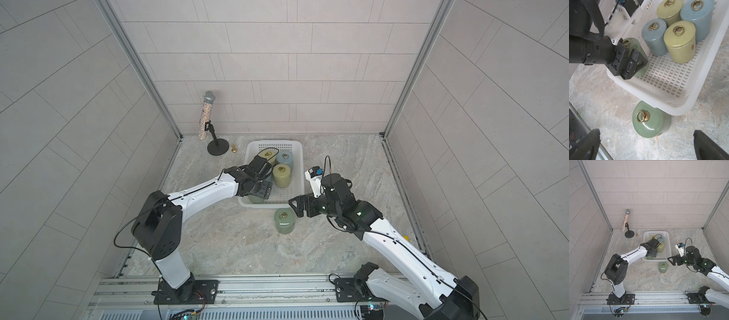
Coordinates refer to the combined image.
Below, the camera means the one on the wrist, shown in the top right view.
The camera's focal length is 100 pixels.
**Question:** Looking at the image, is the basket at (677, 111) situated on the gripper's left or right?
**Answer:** Right

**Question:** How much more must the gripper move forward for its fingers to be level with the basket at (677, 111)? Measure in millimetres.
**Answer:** Approx. 77 millimetres

